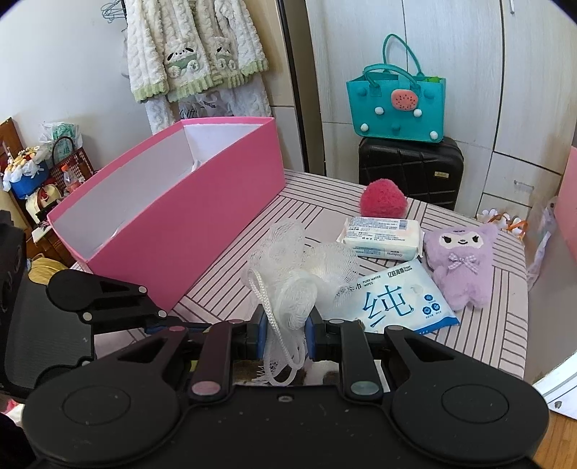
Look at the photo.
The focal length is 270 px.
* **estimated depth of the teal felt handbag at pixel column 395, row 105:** 653 mm
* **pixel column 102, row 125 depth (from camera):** 1085 mm
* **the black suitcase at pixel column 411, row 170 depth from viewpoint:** 742 mm
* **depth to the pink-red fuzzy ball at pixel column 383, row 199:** 299 mm
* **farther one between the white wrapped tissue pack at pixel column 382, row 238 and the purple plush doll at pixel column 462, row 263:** the white wrapped tissue pack
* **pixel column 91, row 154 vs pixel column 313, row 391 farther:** pixel column 91, row 154
